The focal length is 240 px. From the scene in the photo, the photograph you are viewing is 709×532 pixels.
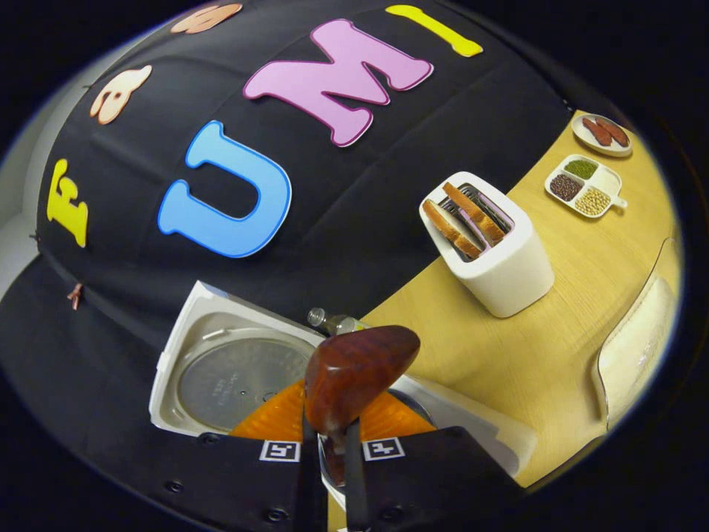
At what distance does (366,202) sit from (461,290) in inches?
11.37

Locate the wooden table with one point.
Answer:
[563,347]

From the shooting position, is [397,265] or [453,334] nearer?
[453,334]

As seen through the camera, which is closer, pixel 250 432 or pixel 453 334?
pixel 250 432

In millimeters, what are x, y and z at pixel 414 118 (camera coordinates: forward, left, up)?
(400, -141, 358)

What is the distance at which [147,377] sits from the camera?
0.570 m

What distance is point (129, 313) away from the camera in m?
0.470

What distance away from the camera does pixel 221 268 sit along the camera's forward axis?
1.686 ft

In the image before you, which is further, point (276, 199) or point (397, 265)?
point (397, 265)

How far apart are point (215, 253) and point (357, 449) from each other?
1.839 feet

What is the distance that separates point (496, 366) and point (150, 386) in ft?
3.808

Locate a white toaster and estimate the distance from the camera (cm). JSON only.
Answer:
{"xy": [496, 251], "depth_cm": 23.8}

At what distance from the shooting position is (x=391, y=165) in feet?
1.500

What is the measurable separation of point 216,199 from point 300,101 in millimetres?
301

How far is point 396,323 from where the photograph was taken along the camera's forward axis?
1.745ft

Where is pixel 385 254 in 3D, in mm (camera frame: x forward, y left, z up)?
(572, -76, 32)

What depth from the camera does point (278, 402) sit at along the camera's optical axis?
9.3 centimetres

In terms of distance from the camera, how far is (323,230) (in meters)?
0.513

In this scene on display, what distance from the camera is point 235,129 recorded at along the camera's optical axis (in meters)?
0.357
